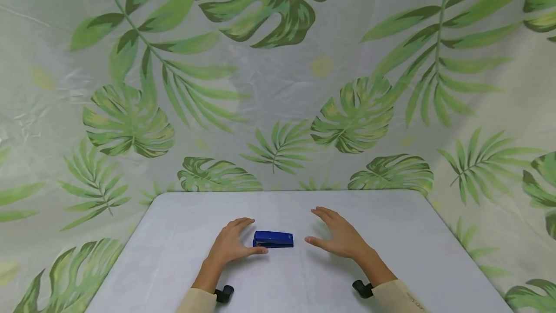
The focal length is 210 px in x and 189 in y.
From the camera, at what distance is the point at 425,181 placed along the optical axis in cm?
75.1

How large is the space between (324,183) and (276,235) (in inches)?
11.36

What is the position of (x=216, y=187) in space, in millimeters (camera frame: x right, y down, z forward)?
(-215, 125, 782)

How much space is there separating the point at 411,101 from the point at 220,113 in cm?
49.7

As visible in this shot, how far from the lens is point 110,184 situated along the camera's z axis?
573 mm

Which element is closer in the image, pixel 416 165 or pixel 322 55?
pixel 322 55

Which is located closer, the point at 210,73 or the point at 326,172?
the point at 210,73

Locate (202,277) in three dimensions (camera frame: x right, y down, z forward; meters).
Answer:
(-0.158, 0.295, 0.467)

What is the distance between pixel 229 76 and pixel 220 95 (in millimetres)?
61

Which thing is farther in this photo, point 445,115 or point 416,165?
point 416,165

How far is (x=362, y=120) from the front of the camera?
1.919 feet

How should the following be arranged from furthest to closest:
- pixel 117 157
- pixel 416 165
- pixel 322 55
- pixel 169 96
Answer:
1. pixel 416 165
2. pixel 117 157
3. pixel 169 96
4. pixel 322 55

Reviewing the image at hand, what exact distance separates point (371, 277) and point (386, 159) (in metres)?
0.40

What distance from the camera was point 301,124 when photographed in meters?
0.58

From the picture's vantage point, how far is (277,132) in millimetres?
598

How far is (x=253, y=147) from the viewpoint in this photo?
0.64 metres

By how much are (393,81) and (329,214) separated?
40.0 centimetres

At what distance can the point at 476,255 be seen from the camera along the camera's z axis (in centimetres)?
58.0

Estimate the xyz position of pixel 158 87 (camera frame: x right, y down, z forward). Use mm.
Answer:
(-289, -193, 524)

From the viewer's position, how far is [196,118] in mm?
585

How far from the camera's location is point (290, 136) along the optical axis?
0.61 m

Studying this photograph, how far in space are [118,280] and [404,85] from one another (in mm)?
899

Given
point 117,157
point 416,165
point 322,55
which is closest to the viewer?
point 322,55
